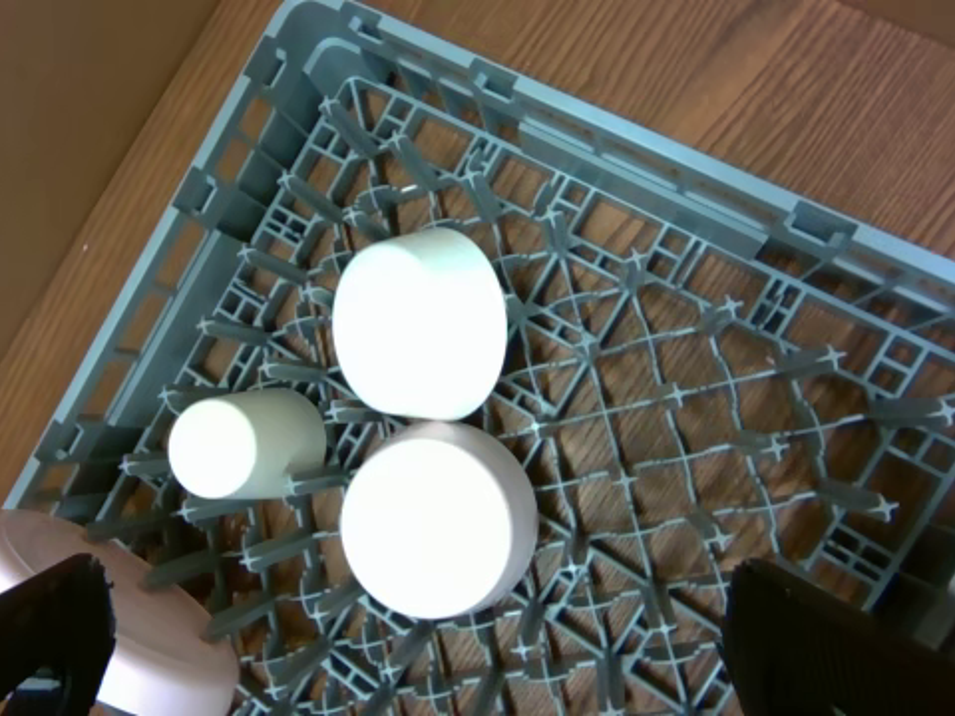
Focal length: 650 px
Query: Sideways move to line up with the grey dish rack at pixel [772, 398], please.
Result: 8.5 inches to the right
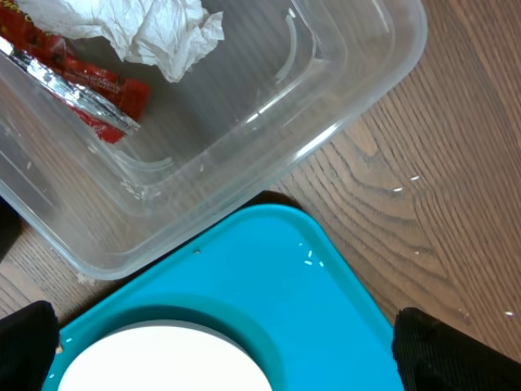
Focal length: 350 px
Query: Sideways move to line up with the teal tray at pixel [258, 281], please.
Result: 1.0 inches to the right
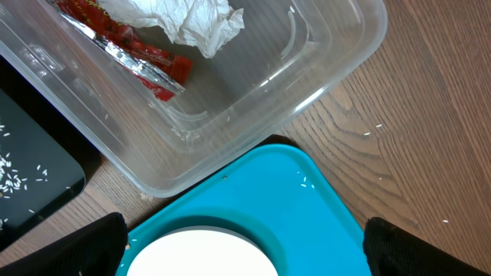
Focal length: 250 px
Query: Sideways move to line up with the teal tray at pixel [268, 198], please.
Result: 1.0 inches to the right
